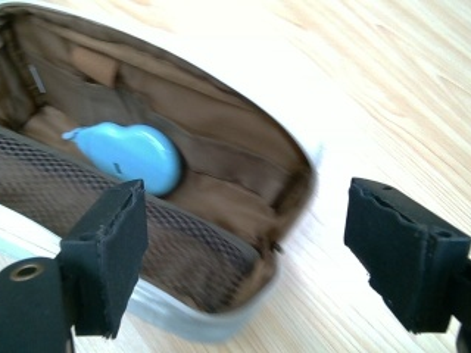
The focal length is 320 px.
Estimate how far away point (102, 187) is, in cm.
18.0
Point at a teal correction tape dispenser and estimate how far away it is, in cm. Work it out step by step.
Pixel: (131, 150)
Edge pixels: (84, 127), (180, 176)
Size in pixels = √((180 - 84)² + (176 - 127)²) = 108 px
Real size ≈ 7.3 cm
Distance = focal length · real size / size in pixels = 320 · 7.3 / 108 = 21.6 cm
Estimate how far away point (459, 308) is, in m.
0.07
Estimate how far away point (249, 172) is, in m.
0.20
